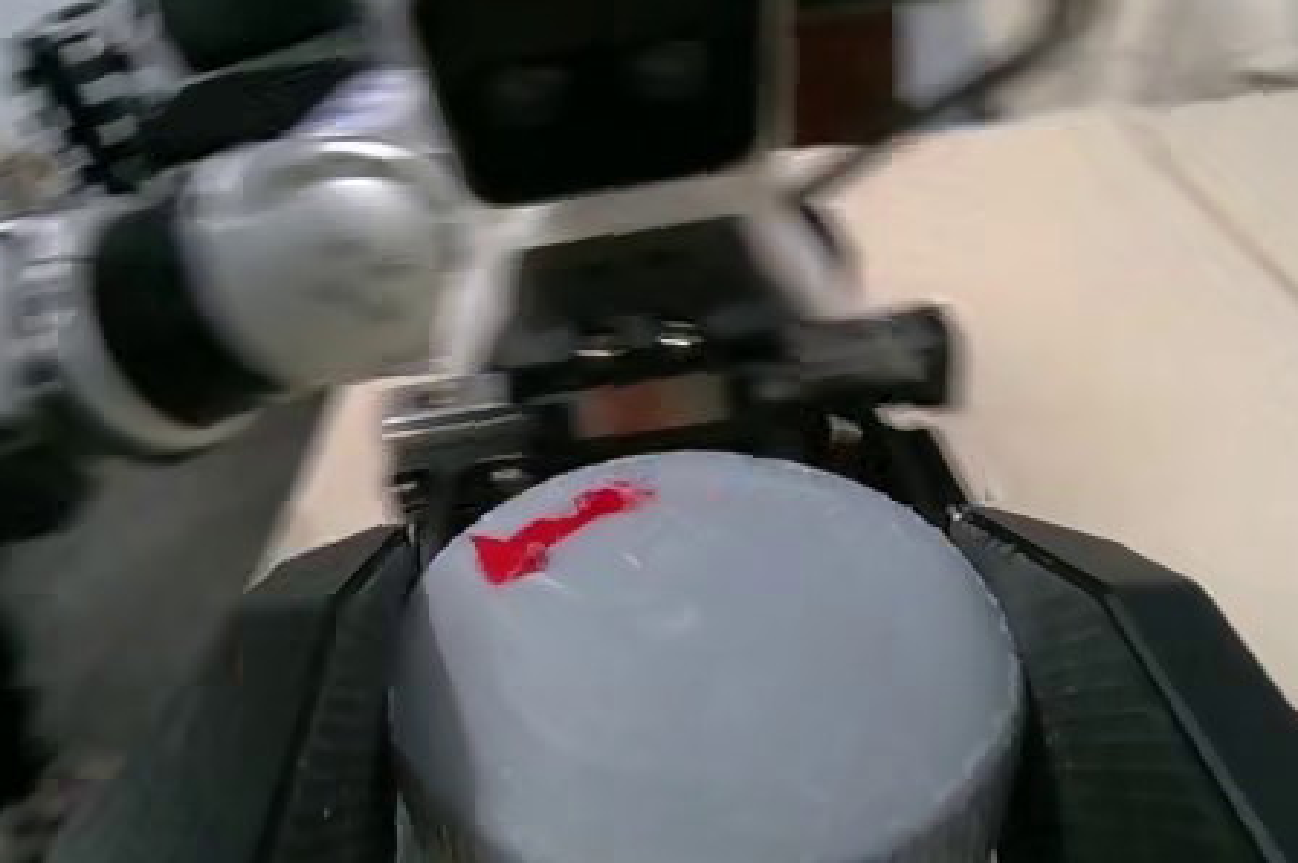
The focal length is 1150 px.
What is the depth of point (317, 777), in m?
0.068
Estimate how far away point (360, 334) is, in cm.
27.1
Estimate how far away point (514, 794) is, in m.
0.074
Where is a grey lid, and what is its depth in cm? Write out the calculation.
Pixel: (708, 731)
Opposite edges: (395, 715), (1018, 715)
Apparent size = 1018 - 395 = 623 px
Actual size: about 4.3 cm
Depth = focal length * actual size / apparent size = 1150 * 4.3 / 623 = 7.9 cm
